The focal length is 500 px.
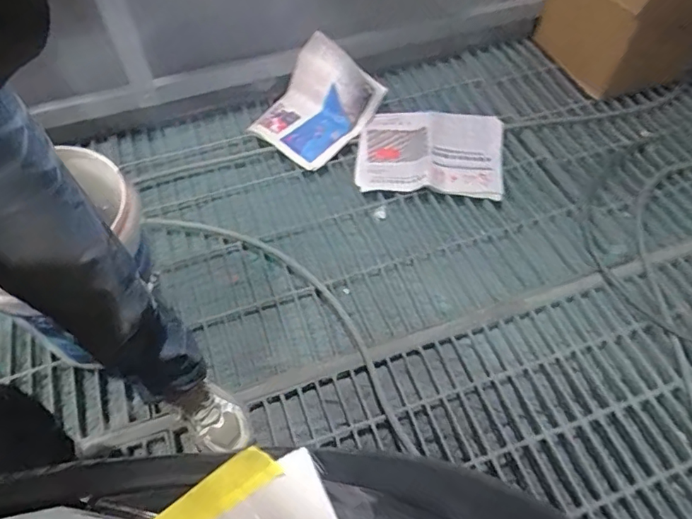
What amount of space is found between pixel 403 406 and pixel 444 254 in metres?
0.404

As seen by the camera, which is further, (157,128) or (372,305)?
(157,128)

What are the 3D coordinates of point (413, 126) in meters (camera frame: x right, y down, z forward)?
(0.190, -0.373, 1.415)

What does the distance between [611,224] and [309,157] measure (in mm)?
801

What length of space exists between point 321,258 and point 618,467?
0.754 metres

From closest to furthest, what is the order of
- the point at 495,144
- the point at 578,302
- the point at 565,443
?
the point at 565,443 < the point at 578,302 < the point at 495,144

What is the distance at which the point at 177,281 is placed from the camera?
119.7cm

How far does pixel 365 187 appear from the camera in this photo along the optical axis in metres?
1.362

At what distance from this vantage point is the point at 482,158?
1362mm

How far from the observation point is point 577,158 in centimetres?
141.0

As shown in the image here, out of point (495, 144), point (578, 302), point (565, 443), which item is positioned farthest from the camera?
point (495, 144)

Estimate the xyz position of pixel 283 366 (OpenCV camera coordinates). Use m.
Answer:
(-0.134, 0.230, 1.072)

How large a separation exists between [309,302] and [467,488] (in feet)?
2.697

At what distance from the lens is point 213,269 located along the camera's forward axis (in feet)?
3.989

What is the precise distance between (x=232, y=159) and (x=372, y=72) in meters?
0.554

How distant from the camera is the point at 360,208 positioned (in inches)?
52.54

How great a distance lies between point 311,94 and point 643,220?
37.94 inches

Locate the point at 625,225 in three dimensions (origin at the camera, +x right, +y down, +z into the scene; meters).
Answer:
(0.689, -0.083, 1.254)

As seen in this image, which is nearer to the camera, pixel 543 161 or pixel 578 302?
pixel 578 302

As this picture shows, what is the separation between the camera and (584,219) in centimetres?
126.2

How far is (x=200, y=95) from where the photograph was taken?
1.546m

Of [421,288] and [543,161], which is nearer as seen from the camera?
[421,288]

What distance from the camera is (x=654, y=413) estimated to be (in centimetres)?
99.6
